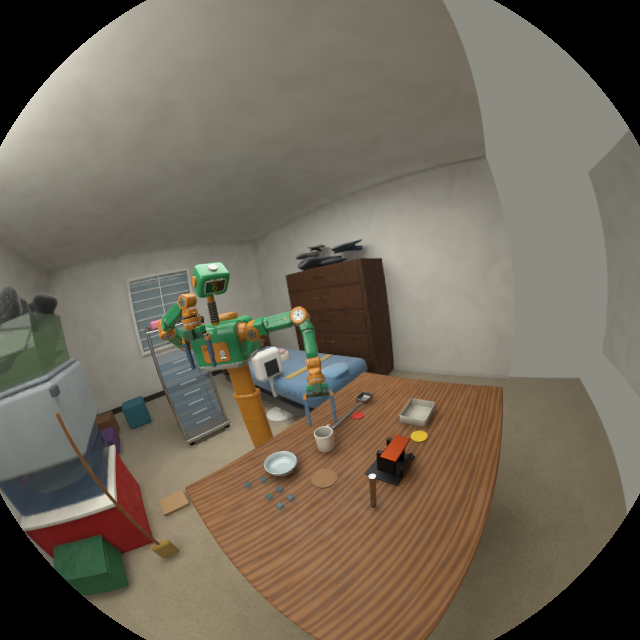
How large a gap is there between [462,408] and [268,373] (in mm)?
1799

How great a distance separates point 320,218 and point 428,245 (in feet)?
5.620

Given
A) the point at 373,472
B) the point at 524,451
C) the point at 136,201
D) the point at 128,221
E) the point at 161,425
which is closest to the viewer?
the point at 373,472

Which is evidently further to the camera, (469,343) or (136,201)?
(469,343)

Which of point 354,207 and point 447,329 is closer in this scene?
point 447,329

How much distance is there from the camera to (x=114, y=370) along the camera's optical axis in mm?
2420

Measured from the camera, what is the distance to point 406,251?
244.1cm

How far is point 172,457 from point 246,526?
1.936 meters

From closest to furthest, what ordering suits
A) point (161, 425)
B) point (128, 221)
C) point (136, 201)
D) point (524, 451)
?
point (524, 451)
point (136, 201)
point (128, 221)
point (161, 425)

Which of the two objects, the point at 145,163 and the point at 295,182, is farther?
the point at 295,182

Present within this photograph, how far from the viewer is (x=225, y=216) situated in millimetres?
2671

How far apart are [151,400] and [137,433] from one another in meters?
1.127

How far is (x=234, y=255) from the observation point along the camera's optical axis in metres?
4.175

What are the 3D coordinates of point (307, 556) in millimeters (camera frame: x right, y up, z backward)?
(-28, -531, -285)

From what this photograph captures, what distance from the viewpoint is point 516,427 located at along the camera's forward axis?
116.4 cm

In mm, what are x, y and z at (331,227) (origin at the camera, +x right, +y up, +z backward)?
(172, 1381, -3077)

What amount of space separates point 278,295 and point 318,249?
150.8 centimetres

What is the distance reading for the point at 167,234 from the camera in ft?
8.417

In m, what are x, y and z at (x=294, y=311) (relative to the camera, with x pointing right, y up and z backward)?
(-0.104, 0.035, -0.888)

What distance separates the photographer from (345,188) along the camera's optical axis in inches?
98.74

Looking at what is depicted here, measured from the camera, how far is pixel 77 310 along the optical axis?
1.933 metres

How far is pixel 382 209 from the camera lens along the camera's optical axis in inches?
97.79

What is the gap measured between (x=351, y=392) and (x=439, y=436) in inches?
20.42
